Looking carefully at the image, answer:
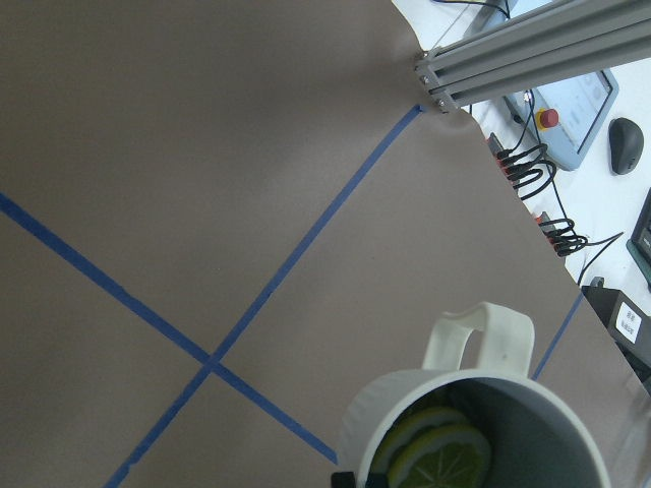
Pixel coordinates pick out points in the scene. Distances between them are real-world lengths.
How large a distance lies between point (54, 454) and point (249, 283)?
203 millimetres

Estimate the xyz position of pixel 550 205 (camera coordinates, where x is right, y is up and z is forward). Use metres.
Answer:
(0.385, 0.070, 0.810)

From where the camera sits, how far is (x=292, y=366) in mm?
466

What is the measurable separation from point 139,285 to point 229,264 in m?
0.08

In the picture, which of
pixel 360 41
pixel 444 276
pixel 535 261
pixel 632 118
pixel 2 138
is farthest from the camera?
pixel 632 118

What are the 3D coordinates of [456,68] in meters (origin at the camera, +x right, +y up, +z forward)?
(0.133, 0.183, 0.484)

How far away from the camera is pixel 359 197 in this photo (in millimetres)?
497

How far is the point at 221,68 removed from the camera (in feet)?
1.36

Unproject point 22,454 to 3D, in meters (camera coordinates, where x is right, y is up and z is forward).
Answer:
(-0.228, -0.156, 0.353)

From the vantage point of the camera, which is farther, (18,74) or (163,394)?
(163,394)

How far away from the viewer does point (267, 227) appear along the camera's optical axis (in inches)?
17.53

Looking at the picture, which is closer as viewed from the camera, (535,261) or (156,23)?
(156,23)

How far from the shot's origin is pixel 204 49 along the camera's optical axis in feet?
1.34

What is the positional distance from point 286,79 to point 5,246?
0.27m

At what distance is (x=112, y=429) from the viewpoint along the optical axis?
1.261 feet

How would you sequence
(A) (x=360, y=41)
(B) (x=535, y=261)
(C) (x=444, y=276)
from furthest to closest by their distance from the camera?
(B) (x=535, y=261), (C) (x=444, y=276), (A) (x=360, y=41)

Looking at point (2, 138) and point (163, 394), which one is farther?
point (163, 394)

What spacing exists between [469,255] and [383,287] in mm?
134

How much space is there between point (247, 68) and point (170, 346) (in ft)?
0.84

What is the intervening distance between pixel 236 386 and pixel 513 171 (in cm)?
51.2

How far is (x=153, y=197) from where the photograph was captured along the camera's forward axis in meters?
0.39

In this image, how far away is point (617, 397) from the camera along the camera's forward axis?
0.78 metres

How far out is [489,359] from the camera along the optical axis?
0.23 metres
